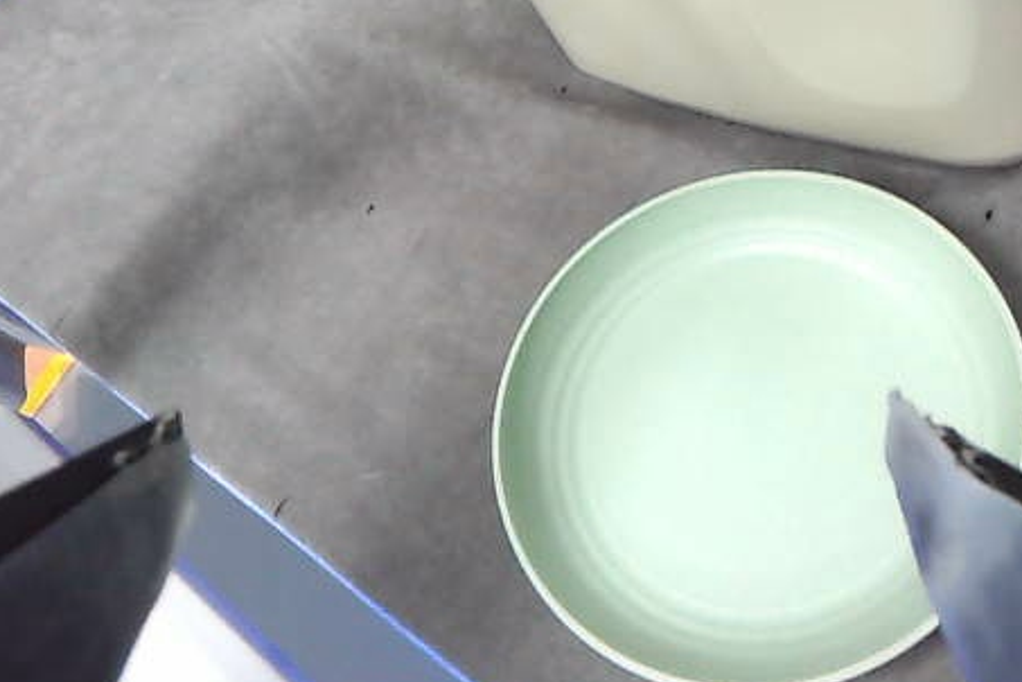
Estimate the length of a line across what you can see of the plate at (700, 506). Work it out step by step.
Real size ~ 20.2 cm
Edge pixels: (619, 662), (891, 195)
Apparent size = sqrt((891 - 619)**2 + (662 - 195)**2) = 540 px
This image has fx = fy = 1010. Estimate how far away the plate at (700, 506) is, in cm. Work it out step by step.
Distance = focal length * real size / apparent size = 1010 * 20.2 / 540 = 37.8 cm
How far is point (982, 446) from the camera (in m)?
0.353
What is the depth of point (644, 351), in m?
0.424
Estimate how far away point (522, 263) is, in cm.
47.5
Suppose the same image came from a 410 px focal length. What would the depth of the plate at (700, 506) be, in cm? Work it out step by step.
Distance = focal length * real size / apparent size = 410 * 20.2 / 540 = 15.3 cm
